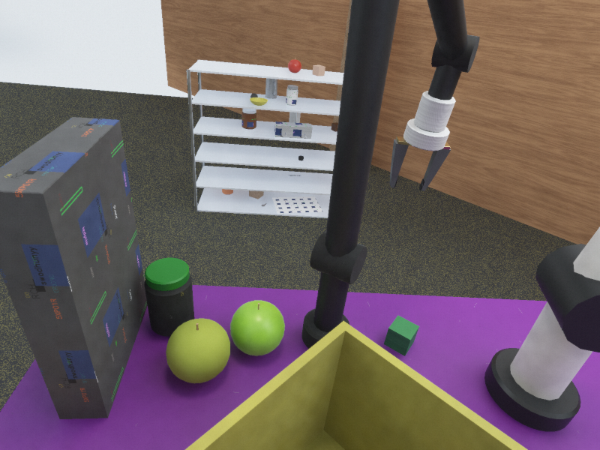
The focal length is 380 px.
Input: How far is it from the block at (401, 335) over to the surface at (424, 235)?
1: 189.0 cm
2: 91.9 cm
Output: 1: 189.0 cm
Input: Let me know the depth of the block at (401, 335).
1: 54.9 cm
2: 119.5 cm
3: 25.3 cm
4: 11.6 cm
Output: 1: 54.9 cm
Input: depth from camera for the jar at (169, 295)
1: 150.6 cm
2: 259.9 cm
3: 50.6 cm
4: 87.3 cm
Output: 3: 50.6 cm
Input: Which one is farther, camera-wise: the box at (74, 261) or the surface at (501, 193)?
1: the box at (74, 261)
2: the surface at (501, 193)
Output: 2: the surface at (501, 193)
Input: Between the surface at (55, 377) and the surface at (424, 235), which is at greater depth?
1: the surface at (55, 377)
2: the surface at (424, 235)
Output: 2: the surface at (424, 235)
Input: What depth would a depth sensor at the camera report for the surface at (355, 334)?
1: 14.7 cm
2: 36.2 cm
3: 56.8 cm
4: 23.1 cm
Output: 2: 36.2 cm
